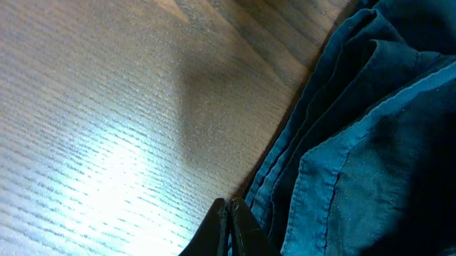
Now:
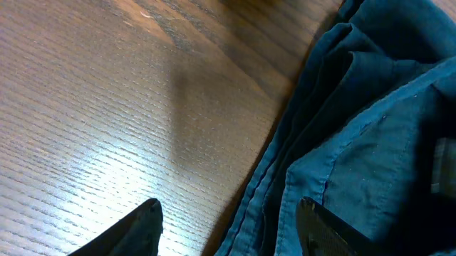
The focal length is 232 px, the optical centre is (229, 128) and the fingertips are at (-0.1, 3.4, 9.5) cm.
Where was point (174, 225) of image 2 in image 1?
[180, 209]
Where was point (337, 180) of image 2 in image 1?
[350, 172]
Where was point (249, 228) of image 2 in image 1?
[257, 216]
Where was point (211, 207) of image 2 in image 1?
[218, 193]
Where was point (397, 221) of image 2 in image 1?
[408, 217]
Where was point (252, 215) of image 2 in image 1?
[260, 203]
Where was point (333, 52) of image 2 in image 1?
[353, 39]
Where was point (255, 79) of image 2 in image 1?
[271, 64]
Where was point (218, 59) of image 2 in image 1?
[234, 41]
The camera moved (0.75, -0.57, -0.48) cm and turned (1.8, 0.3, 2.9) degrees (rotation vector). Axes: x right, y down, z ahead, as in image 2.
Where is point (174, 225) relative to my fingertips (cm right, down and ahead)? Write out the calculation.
Same point in image 1: (180, 209)
Lens distortion: small
Without the rotation = (180, 209) rotated by (-1.8, -0.3, -2.9) degrees = (183, 220)
Shift in x = 183 − 174 = 9 px, too small to triangulate
Estimated depth ≈ 17.2 cm
Right of the camera = (x − centre x) × depth / focal length = (174 − 229) × 17.2 / 232 = -4.1 cm
Down from the camera = (y − centre y) × depth / focal length = (225 − 128) × 17.2 / 232 = 7.2 cm
From the fingertips = (right, down, depth) − fingertips = (-4.1, 7.2, 17.2) − (-0.1, 3.4, 9.5) = (-4.0, 3.8, 7.7) cm
Between the fingers? no
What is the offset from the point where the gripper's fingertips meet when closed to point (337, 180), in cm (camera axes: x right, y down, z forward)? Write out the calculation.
Same point in image 1: (350, 172)
Lens distortion: small
Without the rotation = (350, 172) rotated by (-1.8, -0.3, -2.9) degrees = (351, 173)
Shift in x = 351 − 337 = 14 px
Pixels from centre = 351 − 229 = 122 px
Depth = (focal length × move right − pixels from centre × move ahead) / shift = (232 × 0.75 − 122 × (-0.48)) / 14 = (174 − (-58.56)) / 14 = 232.56 / 14 = 16.6 cm
Right of the camera = (x − centre x) × depth / focal length = (337 − 229) × 16.6 / 232 = 7.7 cm
Down from the camera = (y − centre y) × depth / focal length = (180 − 128) × 16.6 / 232 = 3.7 cm
From the fingertips = (right, down, depth) − fingertips = (7.7, 3.7, 16.6) − (-0.1, 3.4, 9.5) = (7.8, 0.3, 7.1) cm
Between the fingers? no
